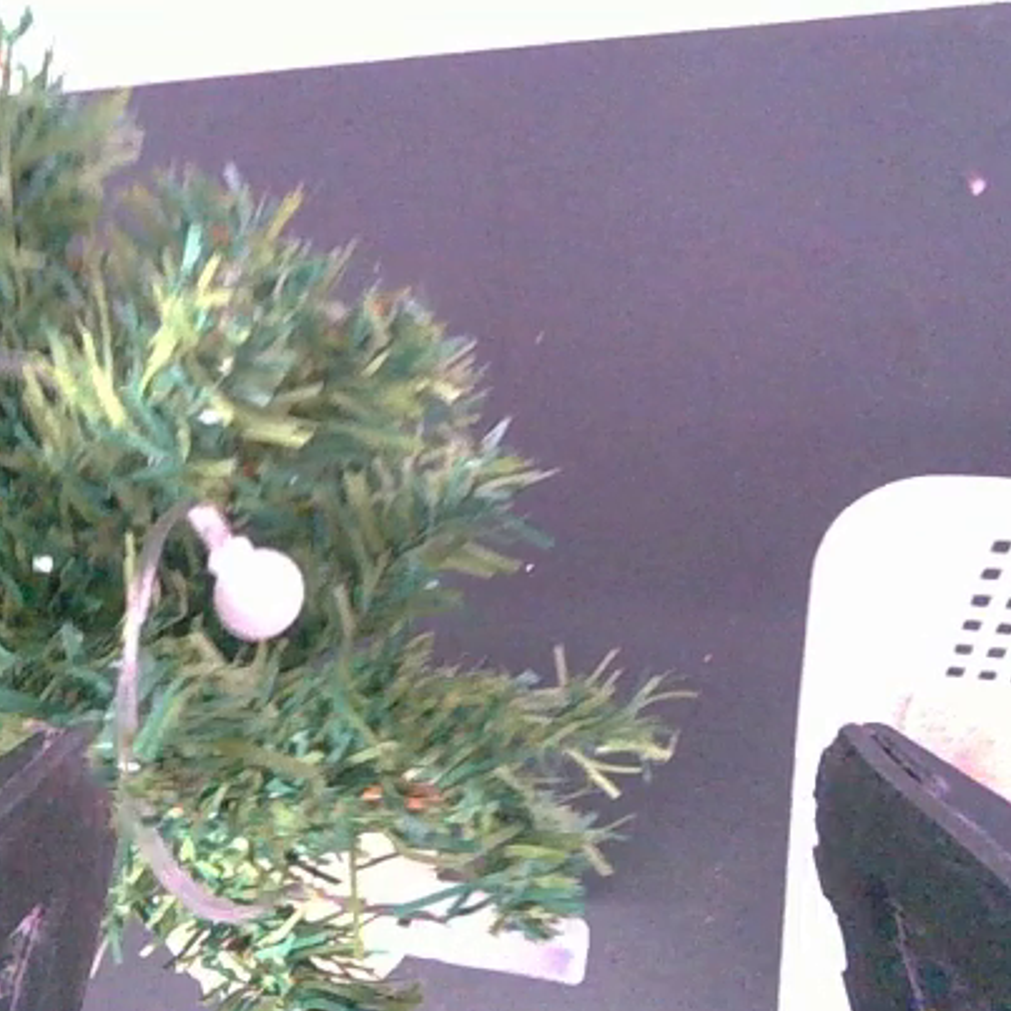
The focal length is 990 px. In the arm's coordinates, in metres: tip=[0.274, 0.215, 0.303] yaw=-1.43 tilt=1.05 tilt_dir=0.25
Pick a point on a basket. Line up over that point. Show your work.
Basket: pixel (1009, 563)
Spot straight below the gripper: (568, 918)
Gap right in the picture ≈ 0.132 m
Gap up in the picture ≈ 0.113 m
Picture right, in the arm's axes = (cos(yaw), sin(yaw)) = (cos(-1.43), sin(-1.43)) = (0.140, -0.990)
Picture up, in the arm's axes = (-sin(yaw), cos(yaw)) = (0.990, 0.140)
Move = gap right × picture right + gap up × picture up = 0.132 × (0.140, -0.990) + 0.113 × (0.990, 0.140) = (0.130, -0.115) m
New position = tip + move = (0.274, 0.215) + (0.130, -0.115) = (0.404, 0.100) m
Distance to move = √(0.130² + (-0.115)²) = 0.174 m
Already lined up (within 0.02 m)? 0.174 ≥ 0.02, so no
